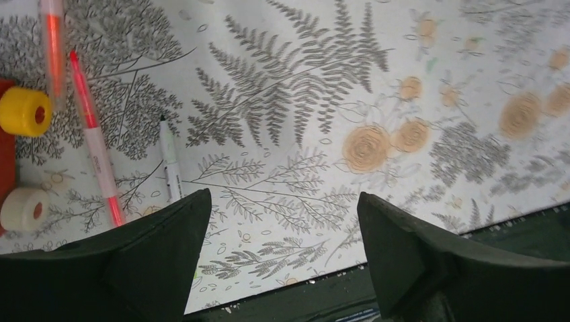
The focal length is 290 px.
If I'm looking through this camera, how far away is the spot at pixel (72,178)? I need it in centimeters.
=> 19.6cm
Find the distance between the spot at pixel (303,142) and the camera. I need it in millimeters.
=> 221mm
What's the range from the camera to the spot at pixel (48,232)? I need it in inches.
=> 8.1in
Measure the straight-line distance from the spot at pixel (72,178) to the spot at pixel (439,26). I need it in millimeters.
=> 283mm
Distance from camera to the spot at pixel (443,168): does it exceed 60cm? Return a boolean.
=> False
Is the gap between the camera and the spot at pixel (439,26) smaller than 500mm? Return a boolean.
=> True
